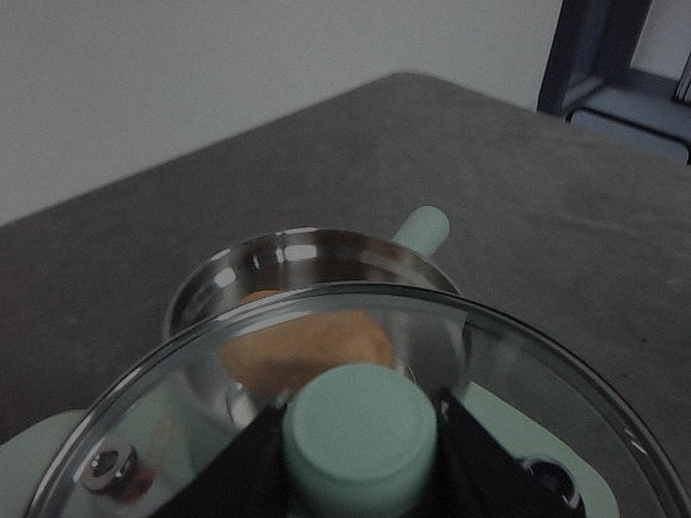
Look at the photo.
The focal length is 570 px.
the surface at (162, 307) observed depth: 49.1 centimetres
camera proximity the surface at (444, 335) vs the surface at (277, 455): The surface at (277, 455)
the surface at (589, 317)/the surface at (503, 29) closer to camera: The surface at (589, 317)
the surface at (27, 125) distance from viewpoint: 55.5 centimetres
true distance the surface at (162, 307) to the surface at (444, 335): 37.0 centimetres
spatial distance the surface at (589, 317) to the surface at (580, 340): 3.3 centimetres
